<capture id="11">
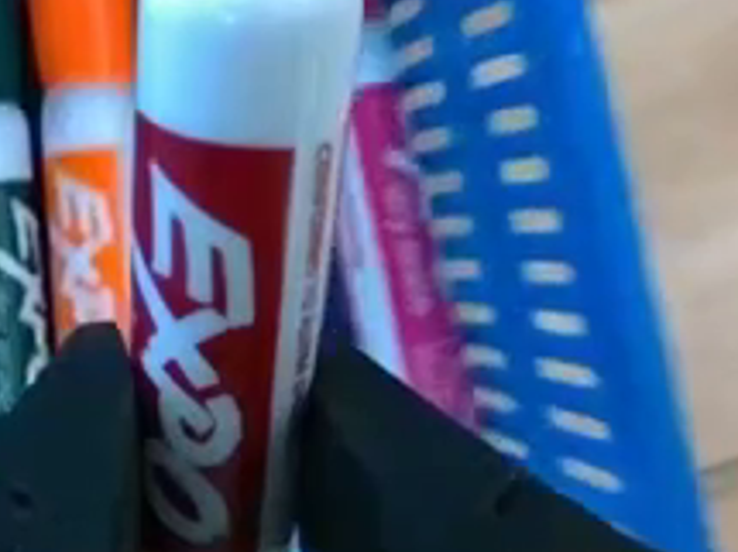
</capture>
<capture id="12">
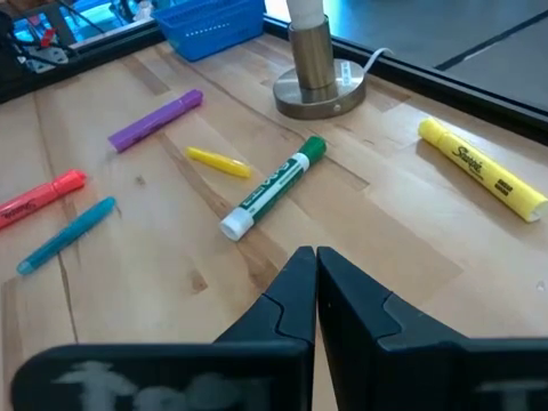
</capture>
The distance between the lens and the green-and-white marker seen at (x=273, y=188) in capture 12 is 288 mm.
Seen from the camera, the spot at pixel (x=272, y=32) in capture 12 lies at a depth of 567 mm.
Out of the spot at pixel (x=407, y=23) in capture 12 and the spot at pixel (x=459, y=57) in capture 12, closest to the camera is the spot at pixel (x=459, y=57) in capture 12.
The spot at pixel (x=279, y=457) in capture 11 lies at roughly 90 mm from the camera.
